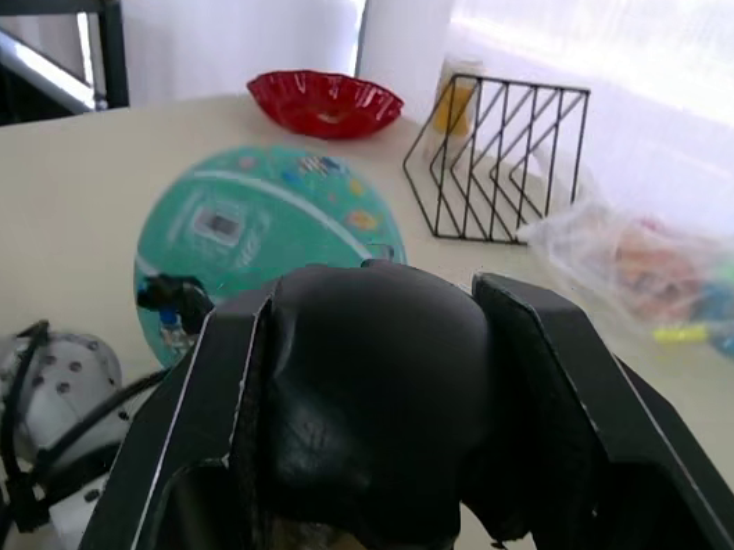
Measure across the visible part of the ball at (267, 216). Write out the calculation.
Actual span ~ 14.4 cm
Opposite edges: (137, 245), (376, 193)
Apparent span = sqrt((376 - 137)**2 + (245 - 193)**2) = 245 px
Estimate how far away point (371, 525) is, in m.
0.060
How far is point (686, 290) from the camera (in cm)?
52.4
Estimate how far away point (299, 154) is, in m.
0.319
